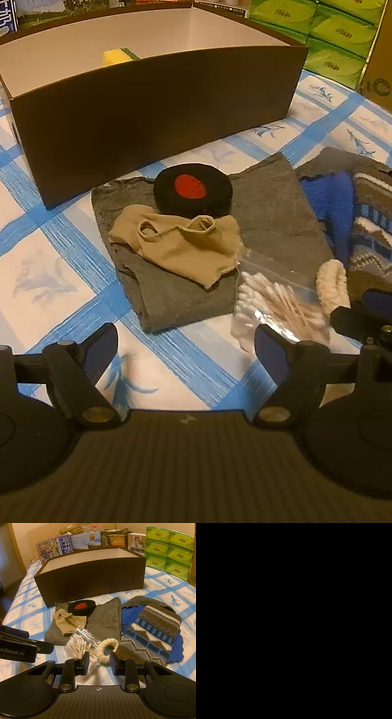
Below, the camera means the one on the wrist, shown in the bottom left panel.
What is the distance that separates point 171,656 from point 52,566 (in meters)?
0.57

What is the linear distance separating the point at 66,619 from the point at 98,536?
761 mm

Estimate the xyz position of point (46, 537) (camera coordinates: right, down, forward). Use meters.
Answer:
(-0.709, -1.168, 1.115)

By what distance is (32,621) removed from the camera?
31.4 cm

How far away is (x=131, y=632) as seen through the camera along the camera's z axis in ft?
0.63

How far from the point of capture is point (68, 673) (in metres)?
0.07

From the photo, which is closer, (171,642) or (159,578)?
(171,642)

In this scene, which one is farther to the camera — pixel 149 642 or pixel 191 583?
pixel 191 583

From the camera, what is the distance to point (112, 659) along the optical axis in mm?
106

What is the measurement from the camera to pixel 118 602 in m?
0.27

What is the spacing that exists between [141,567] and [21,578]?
2989 mm

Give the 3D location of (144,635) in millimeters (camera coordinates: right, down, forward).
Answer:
(82, 26, 187)

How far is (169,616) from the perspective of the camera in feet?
0.63

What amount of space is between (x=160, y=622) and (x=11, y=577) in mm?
3234

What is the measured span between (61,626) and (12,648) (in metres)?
0.17

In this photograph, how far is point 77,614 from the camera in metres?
0.27

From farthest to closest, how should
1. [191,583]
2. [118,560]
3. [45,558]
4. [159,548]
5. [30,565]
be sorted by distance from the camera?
[30,565]
[45,558]
[159,548]
[191,583]
[118,560]

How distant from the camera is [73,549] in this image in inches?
32.38

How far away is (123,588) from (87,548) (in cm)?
65.9

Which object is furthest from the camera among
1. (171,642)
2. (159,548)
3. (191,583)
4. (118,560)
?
(159,548)

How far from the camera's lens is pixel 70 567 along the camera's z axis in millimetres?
275

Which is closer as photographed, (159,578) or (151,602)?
(151,602)

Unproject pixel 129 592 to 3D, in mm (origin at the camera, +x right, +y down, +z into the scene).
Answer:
(105, -96, 356)
